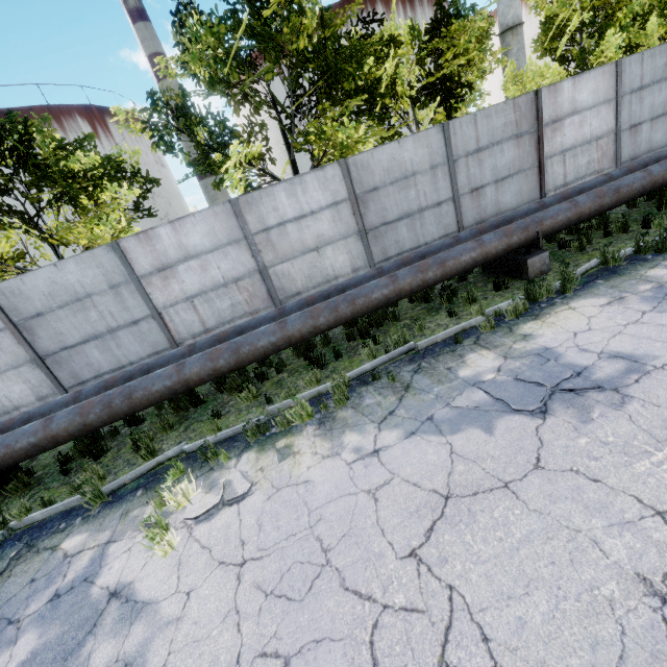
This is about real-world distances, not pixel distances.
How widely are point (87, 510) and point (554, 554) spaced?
641 centimetres

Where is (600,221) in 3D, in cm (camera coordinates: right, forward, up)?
(690, 861, 289)

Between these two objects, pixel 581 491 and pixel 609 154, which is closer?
pixel 581 491

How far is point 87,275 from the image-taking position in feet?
25.6

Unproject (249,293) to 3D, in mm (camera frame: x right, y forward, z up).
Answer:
(-2237, 8891, 1070)

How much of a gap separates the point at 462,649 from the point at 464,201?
32.2ft

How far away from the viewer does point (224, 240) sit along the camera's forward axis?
833cm

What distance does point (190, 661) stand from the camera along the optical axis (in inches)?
116

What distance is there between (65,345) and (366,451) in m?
7.99

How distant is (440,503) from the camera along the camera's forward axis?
137 inches

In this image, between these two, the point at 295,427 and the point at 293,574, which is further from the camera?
the point at 295,427

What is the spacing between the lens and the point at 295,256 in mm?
8906

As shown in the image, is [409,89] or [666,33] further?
[666,33]

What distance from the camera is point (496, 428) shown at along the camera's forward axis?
162 inches

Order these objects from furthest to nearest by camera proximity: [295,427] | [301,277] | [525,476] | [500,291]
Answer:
[301,277] > [500,291] > [295,427] > [525,476]

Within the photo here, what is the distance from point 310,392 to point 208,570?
9.74 ft

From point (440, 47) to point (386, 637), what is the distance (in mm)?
14866

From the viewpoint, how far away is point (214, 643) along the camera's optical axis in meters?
3.02

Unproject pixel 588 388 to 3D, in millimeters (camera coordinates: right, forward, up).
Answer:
(3188, 4172, -684)

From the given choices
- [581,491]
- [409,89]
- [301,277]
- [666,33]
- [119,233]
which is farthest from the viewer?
[666,33]

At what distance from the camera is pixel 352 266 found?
940 centimetres

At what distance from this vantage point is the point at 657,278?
19.2 ft

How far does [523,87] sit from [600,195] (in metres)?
9.81
